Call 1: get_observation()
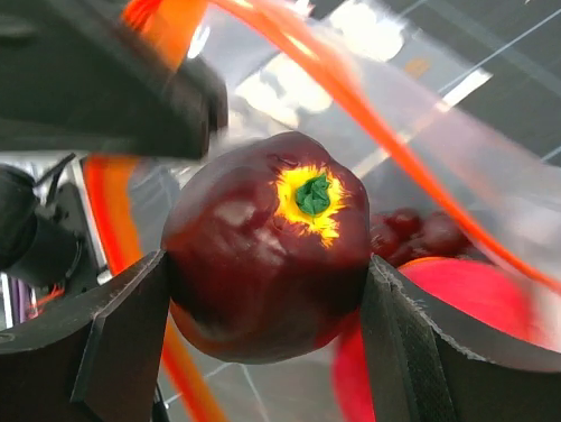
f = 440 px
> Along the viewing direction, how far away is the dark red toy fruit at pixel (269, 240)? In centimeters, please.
11.7 centimetres.
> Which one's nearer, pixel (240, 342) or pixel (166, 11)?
Pixel (166, 11).
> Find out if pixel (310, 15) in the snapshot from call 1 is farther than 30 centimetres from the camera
Yes.
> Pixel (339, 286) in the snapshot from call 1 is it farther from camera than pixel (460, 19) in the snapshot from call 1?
No.
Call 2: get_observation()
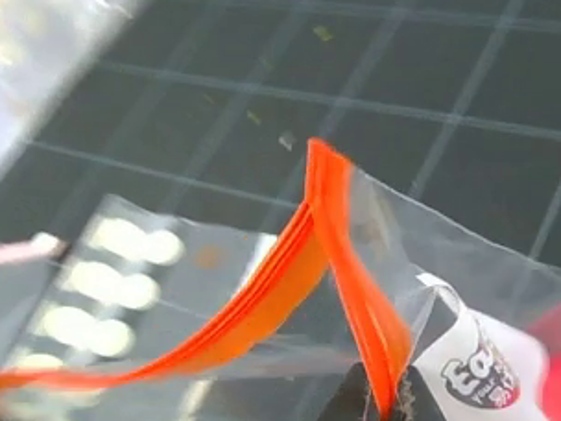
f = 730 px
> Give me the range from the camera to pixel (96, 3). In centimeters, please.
79.2 centimetres.
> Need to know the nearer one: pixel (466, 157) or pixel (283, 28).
Pixel (466, 157).
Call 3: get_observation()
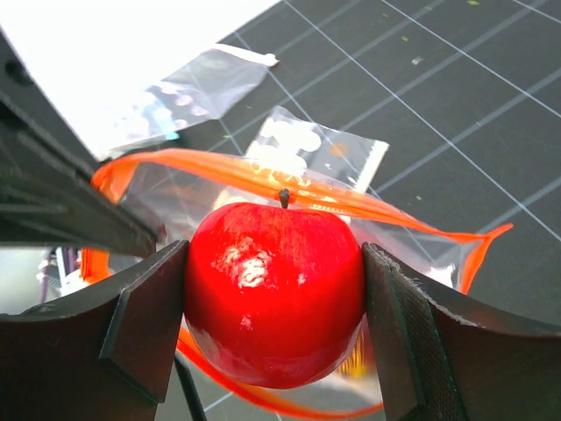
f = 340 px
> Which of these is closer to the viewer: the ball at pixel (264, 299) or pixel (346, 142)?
The ball at pixel (264, 299).
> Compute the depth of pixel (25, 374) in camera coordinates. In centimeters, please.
5.6 centimetres.
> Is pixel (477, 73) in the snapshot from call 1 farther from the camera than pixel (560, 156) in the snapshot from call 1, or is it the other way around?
Pixel (477, 73) in the snapshot from call 1.
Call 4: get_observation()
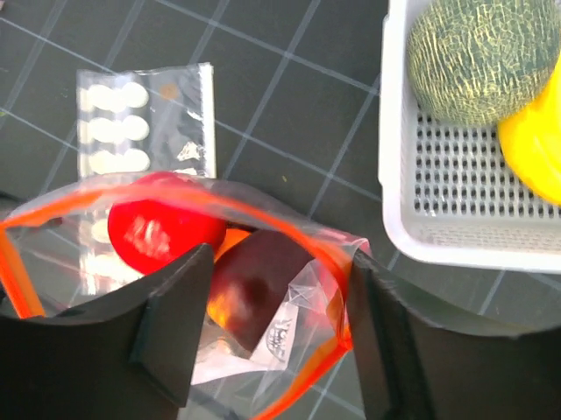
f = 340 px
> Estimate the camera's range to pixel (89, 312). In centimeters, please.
6.9 centimetres.
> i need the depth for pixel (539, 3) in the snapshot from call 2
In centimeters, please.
59.5 centimetres.
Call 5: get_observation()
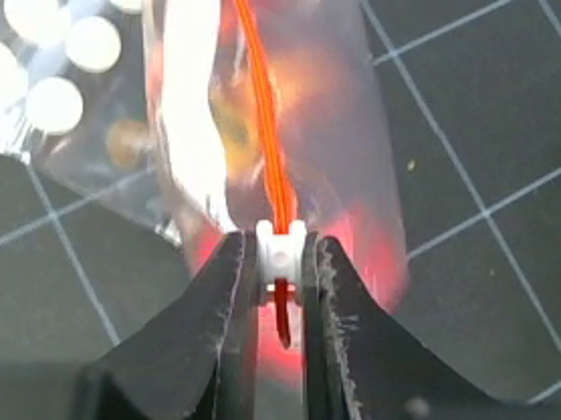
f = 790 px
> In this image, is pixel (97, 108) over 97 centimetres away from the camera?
No.
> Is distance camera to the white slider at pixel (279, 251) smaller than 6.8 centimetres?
No.
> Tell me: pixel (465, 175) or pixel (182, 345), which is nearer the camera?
Pixel (182, 345).
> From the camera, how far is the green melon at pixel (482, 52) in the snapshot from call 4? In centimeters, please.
24.8 centimetres.
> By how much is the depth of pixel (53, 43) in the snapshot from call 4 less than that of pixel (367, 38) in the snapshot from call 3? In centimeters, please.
7.9 centimetres.
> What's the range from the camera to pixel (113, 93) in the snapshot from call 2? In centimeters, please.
76.0 centimetres.
